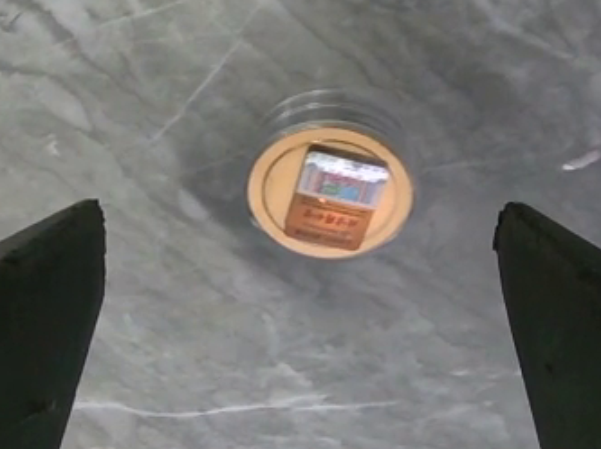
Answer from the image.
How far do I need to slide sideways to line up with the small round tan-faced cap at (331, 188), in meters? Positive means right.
+0.006

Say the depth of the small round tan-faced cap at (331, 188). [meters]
0.156

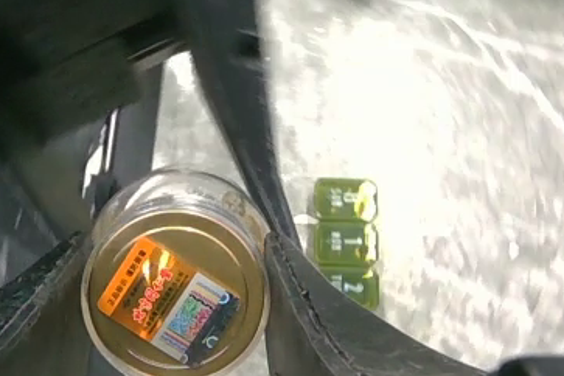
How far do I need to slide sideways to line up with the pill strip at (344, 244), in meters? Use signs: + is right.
+0.098

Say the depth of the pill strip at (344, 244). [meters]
0.400

